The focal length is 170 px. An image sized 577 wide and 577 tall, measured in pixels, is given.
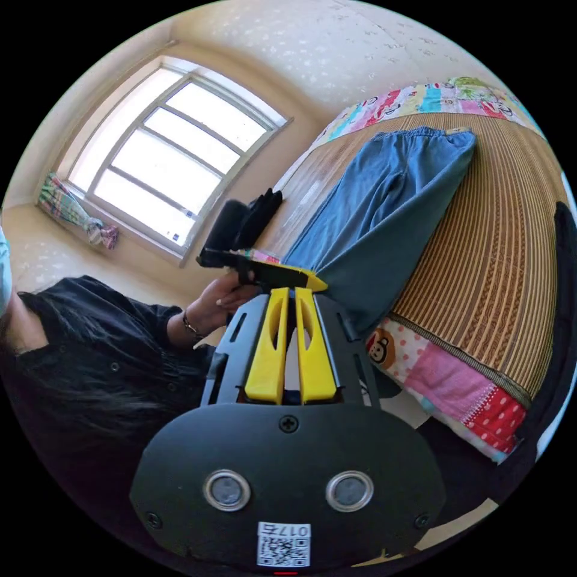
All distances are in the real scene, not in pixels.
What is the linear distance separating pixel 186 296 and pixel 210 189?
3.629 ft

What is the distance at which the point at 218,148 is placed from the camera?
124.2cm

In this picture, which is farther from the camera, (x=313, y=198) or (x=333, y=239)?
(x=313, y=198)

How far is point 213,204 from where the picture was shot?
4.462ft

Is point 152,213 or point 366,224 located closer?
point 366,224

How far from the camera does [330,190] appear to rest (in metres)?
0.511

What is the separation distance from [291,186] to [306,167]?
6.10 inches

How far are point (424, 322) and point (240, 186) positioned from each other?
1693 mm

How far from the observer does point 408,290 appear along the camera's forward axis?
216 millimetres

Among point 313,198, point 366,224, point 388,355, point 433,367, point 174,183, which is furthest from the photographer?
point 174,183

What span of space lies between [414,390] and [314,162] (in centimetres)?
105.3

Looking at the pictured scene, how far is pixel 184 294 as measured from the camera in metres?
1.516

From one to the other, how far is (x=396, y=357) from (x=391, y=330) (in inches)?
1.63

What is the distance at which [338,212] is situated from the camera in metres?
0.408

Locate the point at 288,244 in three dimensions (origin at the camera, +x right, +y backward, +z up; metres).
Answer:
(0.001, -0.551, 0.165)

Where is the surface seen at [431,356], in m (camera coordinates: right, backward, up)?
(0.184, -0.162, -0.079)

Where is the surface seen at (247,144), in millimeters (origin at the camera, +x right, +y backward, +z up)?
(-436, -1331, 1576)

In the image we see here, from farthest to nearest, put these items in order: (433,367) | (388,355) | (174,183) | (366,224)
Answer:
(174,183)
(366,224)
(388,355)
(433,367)

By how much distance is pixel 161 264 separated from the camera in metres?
1.330

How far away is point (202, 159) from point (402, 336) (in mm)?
1993

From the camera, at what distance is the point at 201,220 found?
1406mm

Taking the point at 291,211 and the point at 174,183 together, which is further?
the point at 174,183

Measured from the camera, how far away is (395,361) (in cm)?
20.4
